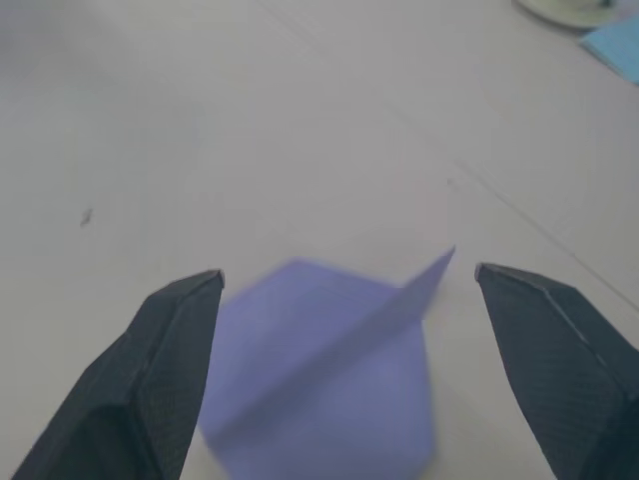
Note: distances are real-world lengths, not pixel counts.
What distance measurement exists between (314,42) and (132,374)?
330 mm

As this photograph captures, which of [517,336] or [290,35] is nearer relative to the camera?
[517,336]

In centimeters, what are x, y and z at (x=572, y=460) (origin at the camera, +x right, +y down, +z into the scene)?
(4.3, 3.8, 6.6)

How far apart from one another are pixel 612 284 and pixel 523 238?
0.208 feet

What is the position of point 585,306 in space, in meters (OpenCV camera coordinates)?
(0.048, 0.013, 0.070)

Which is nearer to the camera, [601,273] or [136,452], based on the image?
[136,452]

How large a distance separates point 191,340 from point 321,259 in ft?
0.44

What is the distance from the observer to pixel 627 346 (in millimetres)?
62

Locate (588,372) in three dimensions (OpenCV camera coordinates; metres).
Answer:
(0.043, 0.022, 0.062)

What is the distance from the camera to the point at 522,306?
8.1 centimetres

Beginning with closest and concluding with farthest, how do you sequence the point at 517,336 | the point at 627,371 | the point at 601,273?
the point at 627,371, the point at 517,336, the point at 601,273

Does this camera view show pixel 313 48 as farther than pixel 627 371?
Yes

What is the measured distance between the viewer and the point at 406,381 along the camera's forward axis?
177mm

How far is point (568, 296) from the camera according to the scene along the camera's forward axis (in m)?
0.07

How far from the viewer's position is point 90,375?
0.06m

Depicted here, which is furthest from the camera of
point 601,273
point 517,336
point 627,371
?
point 601,273

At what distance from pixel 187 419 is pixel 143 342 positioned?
0.069 feet

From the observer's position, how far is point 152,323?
6.9cm

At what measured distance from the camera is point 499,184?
0.903ft

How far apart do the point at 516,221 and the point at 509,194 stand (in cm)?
2.4

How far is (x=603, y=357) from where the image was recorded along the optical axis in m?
0.06

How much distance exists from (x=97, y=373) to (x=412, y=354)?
150 mm

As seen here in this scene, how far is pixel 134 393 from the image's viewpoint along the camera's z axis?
0.184 feet
